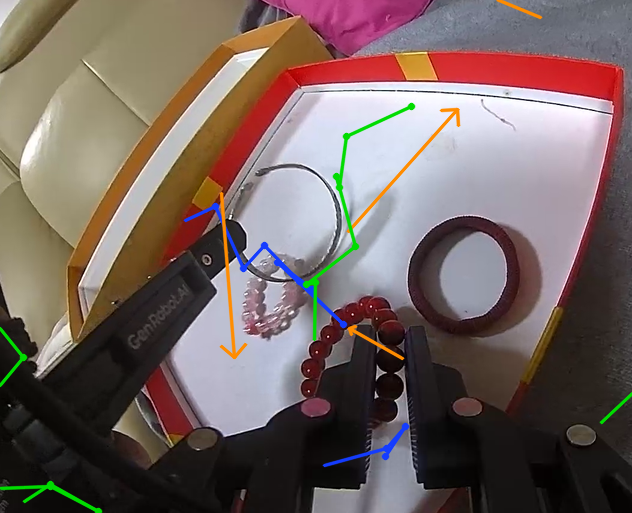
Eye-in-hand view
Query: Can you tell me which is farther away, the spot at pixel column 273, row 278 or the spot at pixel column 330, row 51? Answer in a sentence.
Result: Of the pair the spot at pixel column 273, row 278 and the spot at pixel column 330, row 51, the one farther out is the spot at pixel column 330, row 51.
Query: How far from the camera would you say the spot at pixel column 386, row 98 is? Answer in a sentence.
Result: Along the camera's viewing axis, the spot at pixel column 386, row 98 is 23.0 centimetres out.
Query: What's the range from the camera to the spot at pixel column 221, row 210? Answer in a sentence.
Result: From the viewpoint of this photo, the spot at pixel column 221, row 210 is 30.1 centimetres away.
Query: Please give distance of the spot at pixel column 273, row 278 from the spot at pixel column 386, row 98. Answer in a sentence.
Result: The 3D distance between the spot at pixel column 273, row 278 and the spot at pixel column 386, row 98 comes to 14.0 centimetres.
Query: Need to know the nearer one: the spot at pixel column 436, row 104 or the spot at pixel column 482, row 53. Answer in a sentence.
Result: For the spot at pixel column 436, row 104 versus the spot at pixel column 482, row 53, closer to the camera is the spot at pixel column 482, row 53.
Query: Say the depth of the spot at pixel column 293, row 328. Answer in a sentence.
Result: The z-distance from the camera to the spot at pixel column 293, row 328 is 19.2 centimetres.
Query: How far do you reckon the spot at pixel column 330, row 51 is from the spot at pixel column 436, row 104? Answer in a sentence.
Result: From the spot at pixel column 330, row 51 to the spot at pixel column 436, row 104 it is 18.0 centimetres.
